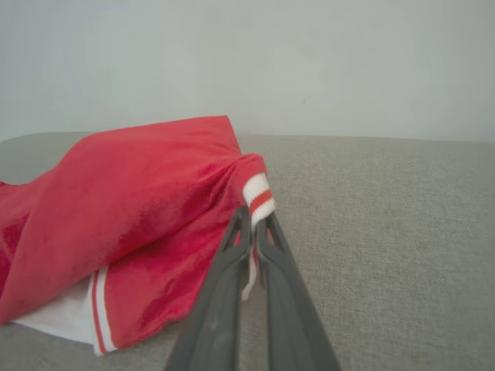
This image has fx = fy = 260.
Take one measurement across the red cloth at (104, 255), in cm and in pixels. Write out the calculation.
Physical size ≈ 9.8 cm
Opposite edges: (59, 163), (145, 337)
Size in the image = sqrt((145 - 59)^2 + (337 - 163)^2) = 194 px
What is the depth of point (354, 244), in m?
0.171
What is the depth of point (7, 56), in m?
0.558
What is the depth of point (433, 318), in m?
0.131
